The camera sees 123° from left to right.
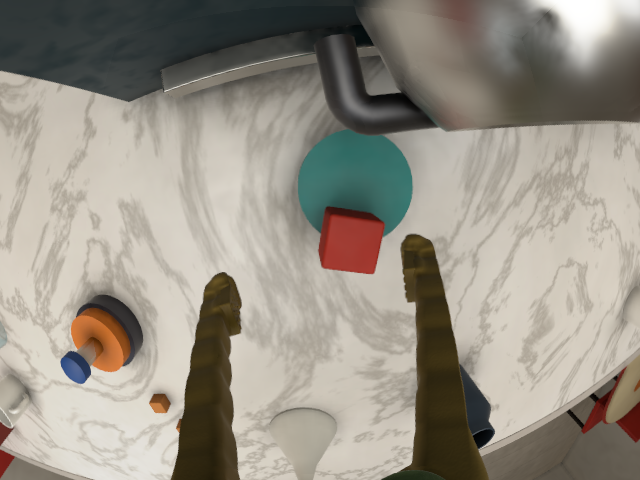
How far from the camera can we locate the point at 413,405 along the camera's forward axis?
1.373 ft

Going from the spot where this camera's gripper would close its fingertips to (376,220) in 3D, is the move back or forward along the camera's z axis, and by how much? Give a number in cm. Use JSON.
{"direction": "forward", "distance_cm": 6.4}

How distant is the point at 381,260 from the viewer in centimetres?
34.6

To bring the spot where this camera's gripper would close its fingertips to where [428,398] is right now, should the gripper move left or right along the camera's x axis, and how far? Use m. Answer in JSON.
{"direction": "right", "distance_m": 0.027}

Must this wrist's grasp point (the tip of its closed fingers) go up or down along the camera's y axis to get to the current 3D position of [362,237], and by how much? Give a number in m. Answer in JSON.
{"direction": "up", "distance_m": 0.021}

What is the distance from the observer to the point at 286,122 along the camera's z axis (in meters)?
0.298

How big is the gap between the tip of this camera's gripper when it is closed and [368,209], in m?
0.125

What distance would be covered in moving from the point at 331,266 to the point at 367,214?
0.058 m

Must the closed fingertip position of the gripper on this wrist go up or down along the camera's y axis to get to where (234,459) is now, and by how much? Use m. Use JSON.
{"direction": "down", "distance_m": 0.040}

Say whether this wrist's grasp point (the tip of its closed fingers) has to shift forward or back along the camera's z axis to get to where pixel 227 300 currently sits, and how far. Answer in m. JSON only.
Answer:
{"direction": "back", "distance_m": 0.034}

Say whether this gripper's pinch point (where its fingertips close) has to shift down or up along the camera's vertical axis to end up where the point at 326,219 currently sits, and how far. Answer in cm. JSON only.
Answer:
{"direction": "up", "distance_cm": 3.6}

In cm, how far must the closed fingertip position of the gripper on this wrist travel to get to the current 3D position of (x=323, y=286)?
18.0

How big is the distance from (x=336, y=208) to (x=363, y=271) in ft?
0.201

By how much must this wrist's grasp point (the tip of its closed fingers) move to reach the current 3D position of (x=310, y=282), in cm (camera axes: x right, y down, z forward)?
(-1.0, 3.0, 17.4)

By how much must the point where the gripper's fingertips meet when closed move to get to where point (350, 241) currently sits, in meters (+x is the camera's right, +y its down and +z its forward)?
(0.025, -0.018, 0.064)

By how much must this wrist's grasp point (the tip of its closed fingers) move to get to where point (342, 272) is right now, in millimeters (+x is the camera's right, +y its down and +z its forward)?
(27, 19, 174)

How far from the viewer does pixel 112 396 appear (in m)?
0.382

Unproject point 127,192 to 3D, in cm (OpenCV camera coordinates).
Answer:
(-22.9, -5.7, 30.2)

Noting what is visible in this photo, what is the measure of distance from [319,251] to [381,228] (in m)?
0.063

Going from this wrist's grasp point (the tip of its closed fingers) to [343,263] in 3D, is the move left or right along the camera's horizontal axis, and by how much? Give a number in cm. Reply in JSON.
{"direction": "right", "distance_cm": 2.0}
